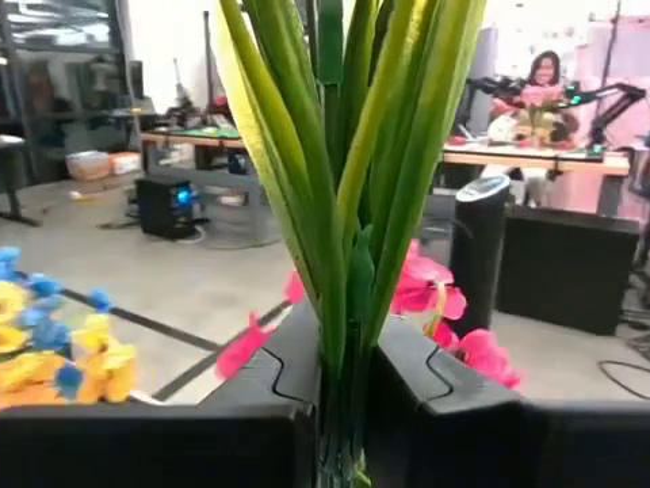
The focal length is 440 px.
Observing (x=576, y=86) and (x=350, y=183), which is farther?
(x=576, y=86)

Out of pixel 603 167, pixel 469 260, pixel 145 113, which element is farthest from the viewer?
pixel 145 113

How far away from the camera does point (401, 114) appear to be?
0.255 feet

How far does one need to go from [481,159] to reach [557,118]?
0.546m

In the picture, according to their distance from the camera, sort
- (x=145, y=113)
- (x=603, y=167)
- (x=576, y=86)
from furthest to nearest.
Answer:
1. (x=145, y=113)
2. (x=576, y=86)
3. (x=603, y=167)

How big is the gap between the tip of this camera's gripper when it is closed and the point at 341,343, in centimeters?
2.9

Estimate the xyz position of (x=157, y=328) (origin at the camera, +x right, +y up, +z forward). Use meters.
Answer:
(-0.885, -0.447, 2.279)

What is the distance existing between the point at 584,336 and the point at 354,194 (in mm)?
2693

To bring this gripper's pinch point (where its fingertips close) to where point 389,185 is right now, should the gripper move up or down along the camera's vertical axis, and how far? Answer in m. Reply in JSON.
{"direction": "up", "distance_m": 0.028}

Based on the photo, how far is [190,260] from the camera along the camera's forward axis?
10.210 feet

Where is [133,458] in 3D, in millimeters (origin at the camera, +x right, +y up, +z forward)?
(-15, -17, 34)

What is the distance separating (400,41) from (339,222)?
0.032 m

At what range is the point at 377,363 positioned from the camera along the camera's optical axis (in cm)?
7.7

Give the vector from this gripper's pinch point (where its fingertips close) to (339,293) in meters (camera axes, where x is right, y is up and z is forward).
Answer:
(-0.002, 0.009, -0.030)

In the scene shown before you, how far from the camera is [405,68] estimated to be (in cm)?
7.5

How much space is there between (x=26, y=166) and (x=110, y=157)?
834mm

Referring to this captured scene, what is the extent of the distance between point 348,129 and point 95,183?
17.574 feet

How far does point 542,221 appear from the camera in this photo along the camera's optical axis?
2300mm

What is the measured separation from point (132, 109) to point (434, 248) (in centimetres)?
289.1

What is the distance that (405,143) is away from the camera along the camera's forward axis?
3.08 inches

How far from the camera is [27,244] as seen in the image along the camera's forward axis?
10.957 ft

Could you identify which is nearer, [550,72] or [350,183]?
[350,183]

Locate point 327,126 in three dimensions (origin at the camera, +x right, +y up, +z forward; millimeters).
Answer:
(0, 22, 82)

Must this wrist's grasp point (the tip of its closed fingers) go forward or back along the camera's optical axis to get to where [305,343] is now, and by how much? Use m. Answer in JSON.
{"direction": "back", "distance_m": 0.034}

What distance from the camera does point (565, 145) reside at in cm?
266.7

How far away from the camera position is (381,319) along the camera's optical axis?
0.270ft

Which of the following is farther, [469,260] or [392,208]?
[469,260]
